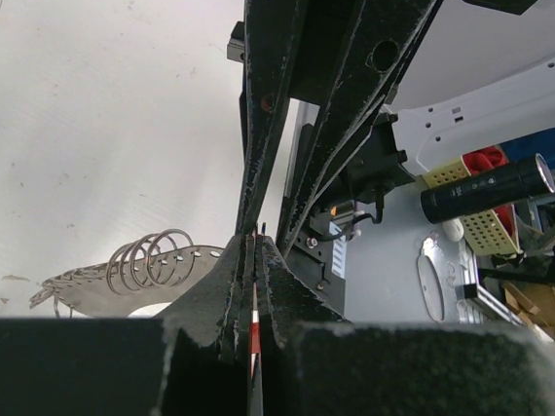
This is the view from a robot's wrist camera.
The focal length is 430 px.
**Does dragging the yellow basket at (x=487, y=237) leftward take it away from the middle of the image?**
no

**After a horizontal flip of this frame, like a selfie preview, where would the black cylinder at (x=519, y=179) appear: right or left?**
left

